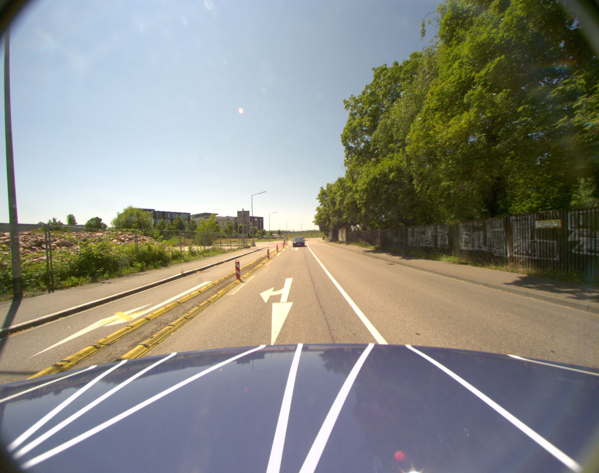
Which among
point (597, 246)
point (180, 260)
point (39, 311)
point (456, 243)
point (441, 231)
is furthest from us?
point (180, 260)

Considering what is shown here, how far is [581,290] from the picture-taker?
5415 mm

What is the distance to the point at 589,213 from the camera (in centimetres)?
571

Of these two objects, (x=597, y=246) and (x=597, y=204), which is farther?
(x=597, y=204)

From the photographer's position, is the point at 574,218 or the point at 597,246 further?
the point at 574,218

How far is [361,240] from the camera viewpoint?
23.6 m

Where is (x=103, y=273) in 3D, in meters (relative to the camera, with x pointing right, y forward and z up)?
(-7.98, 8.51, -1.39)

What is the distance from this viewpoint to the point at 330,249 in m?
23.5

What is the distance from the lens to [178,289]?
738 centimetres

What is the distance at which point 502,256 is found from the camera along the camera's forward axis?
8.02 meters

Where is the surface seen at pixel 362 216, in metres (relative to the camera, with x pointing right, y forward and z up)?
(4.89, 16.50, 1.76)

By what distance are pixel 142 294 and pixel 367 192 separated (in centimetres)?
1287

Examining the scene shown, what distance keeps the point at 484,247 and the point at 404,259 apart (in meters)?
4.04

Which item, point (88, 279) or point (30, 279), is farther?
point (88, 279)

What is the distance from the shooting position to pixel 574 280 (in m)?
5.92

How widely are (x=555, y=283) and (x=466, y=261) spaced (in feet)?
11.7

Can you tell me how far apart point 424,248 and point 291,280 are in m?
9.60

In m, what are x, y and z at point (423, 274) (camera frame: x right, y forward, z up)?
(5.09, 8.73, -1.48)

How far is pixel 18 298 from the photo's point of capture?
5499 millimetres

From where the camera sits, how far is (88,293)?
661 centimetres

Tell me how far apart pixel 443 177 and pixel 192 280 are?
33.6 feet

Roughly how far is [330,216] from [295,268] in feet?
87.8

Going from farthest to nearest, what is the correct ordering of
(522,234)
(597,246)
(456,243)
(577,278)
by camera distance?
(456,243)
(522,234)
(577,278)
(597,246)
